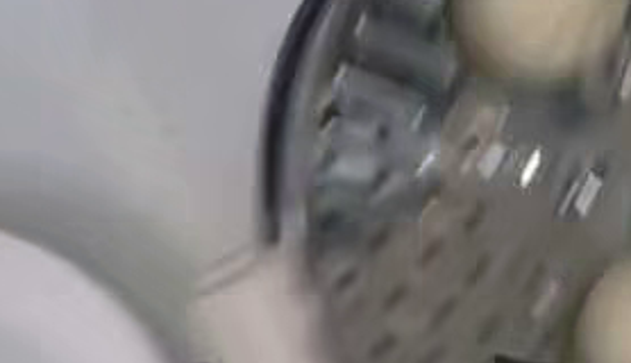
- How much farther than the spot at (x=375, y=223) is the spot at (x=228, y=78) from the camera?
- 13.2cm
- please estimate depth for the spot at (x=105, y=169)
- 45.4cm
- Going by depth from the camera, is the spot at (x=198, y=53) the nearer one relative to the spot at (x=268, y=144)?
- no
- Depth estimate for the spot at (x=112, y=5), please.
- 44.8cm
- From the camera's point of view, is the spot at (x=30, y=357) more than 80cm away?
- no
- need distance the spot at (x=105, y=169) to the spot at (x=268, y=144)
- 19.2cm
